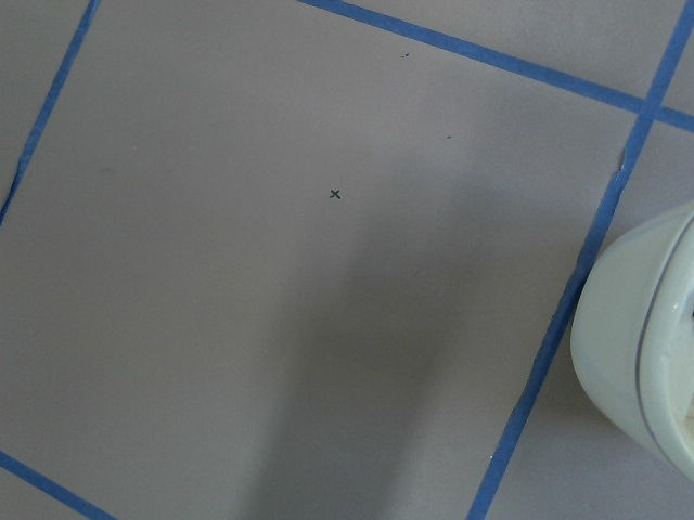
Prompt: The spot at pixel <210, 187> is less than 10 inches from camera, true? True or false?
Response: false

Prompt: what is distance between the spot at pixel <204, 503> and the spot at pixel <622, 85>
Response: Roughly 15.5 inches in a straight line.

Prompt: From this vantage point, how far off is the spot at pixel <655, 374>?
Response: Roughly 7.1 inches from the viewpoint.

